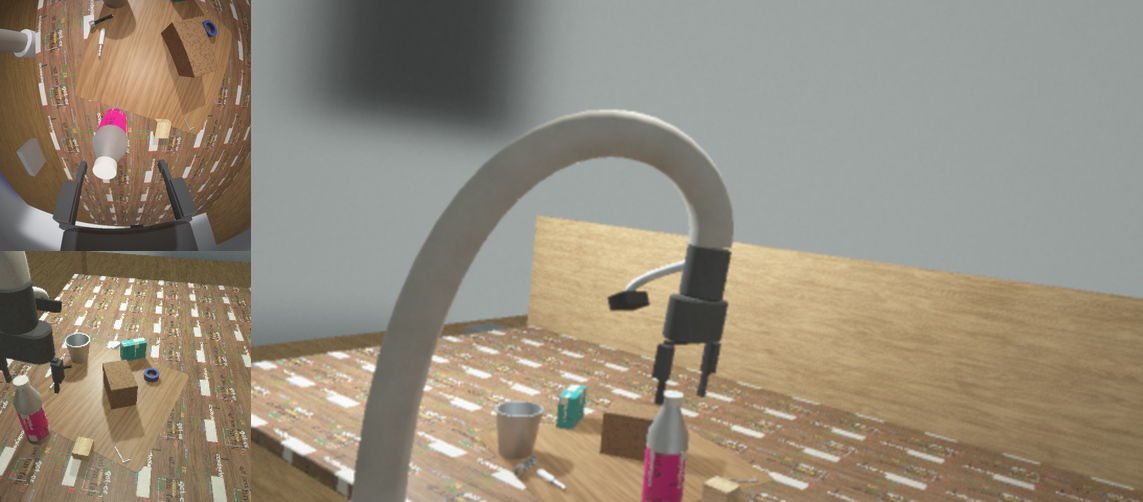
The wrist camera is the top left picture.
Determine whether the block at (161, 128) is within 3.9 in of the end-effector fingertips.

no

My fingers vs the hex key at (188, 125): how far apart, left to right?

20.0 cm to the right

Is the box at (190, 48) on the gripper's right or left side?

right

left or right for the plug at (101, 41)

left

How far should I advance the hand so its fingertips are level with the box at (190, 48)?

approx. 9.4 cm

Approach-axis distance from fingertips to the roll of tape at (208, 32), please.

approx. 14.7 cm

